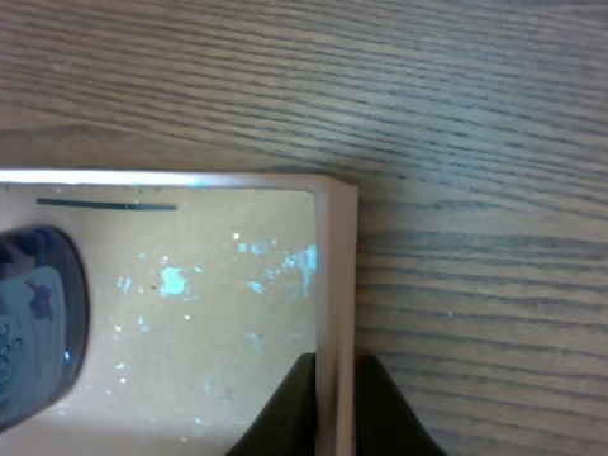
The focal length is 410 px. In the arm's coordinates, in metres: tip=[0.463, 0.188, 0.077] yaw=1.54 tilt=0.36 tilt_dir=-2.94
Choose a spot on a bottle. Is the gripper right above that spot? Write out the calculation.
Bottle: pixel (8, 278)
Where the gripper would land: (348, 298)
Gap right in the picture ≈ -0.124 m
Gap up in the picture ≈ 0.011 m
Picture right, in the arm's axes = (cos(yaw), sin(yaw)) = (cos(1.54), sin(1.54)) = (0.031, 1.000)
Picture up, in the arm's axes = (-sin(yaw), cos(yaw)) = (-1.000, 0.031)
Move = gap right · picture right + gap up · picture up = -0.124 · (0.031, 1.000) + 0.011 · (-1.000, 0.031) = (-0.015, -0.124) m
Goal = tip + move = (0.463, 0.188) + (-0.015, -0.124) = (0.448, 0.064) m
Distance to move = √((-0.015)² + (-0.124)²) = 0.125 m
Lined up (within 0.02 m)? 0.125 ≥ 0.02, so no
